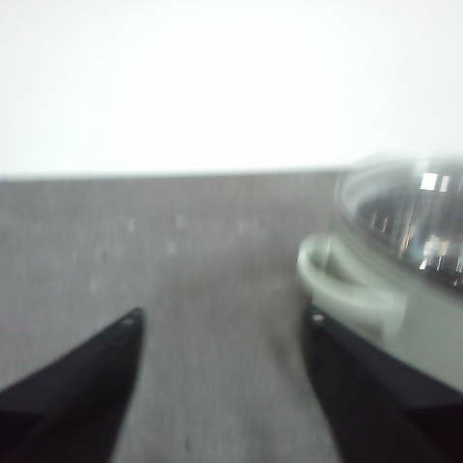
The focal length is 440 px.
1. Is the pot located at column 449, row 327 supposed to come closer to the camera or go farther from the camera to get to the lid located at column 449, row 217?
farther
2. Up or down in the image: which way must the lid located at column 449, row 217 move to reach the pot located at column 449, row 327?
down
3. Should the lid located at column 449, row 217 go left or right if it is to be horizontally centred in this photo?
left
